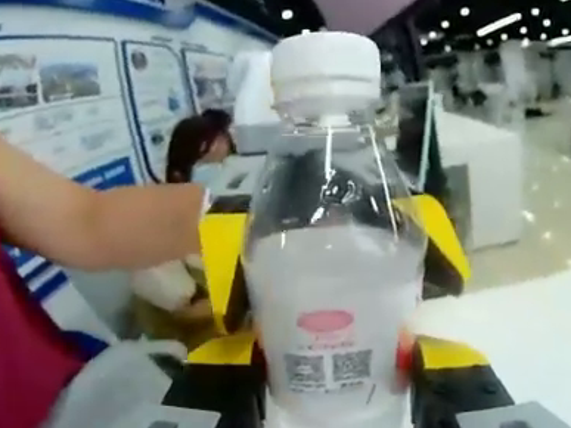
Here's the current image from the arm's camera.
(1) What distance is the point at column 177, row 105 from the camera at?
Solution: 2.29 metres
(2) Roughly how far is the point at column 521, row 47 from the point at column 129, row 126 in the actual scene?
Solution: 5.32 metres
(3) Estimate how far the point at column 263, row 151 lies from the point at column 260, row 365 in the physical scene.
Solution: 0.12 metres
